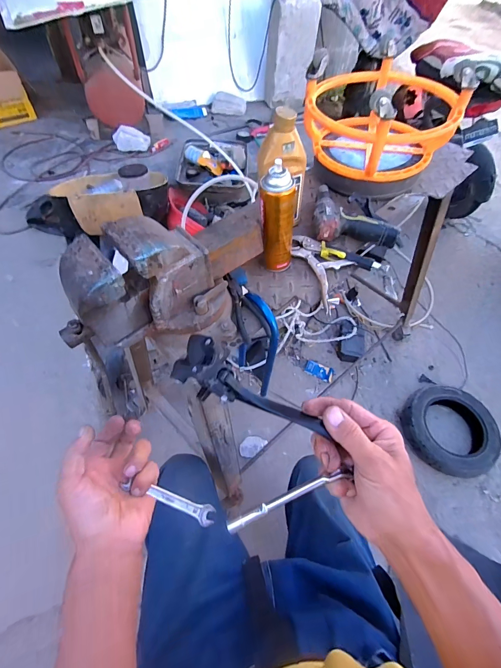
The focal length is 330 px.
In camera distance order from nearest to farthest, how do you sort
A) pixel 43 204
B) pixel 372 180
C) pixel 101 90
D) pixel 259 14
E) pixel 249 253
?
pixel 249 253 → pixel 372 180 → pixel 43 204 → pixel 101 90 → pixel 259 14

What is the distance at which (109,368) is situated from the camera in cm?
112.5

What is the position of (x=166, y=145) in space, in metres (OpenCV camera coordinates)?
(-0.362, -0.808, 1.405)

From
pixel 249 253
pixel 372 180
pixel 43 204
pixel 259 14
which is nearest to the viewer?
pixel 249 253

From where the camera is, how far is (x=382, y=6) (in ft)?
4.857

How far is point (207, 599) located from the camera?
475mm

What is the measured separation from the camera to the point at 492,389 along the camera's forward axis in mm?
1231

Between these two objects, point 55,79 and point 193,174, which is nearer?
point 193,174

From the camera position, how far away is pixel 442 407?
1.227m

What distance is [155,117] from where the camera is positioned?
4.725 ft

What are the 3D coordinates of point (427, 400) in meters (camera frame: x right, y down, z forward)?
(0.623, 0.234, 1.152)

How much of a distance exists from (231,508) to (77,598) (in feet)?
2.372

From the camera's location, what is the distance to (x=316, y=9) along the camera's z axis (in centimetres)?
131.8

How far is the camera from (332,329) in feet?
4.512

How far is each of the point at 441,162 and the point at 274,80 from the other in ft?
3.552

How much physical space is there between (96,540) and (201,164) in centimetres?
127.5

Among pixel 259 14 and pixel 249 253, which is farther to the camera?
pixel 259 14

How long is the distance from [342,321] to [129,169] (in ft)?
3.145

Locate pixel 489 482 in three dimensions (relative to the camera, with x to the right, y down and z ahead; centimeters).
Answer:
(79.6, 49.3, 108.9)

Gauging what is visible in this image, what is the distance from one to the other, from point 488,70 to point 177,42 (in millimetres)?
1305

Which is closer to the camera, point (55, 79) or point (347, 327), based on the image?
point (347, 327)

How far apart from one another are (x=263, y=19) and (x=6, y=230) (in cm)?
146.8

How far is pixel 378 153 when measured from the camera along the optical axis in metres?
0.657
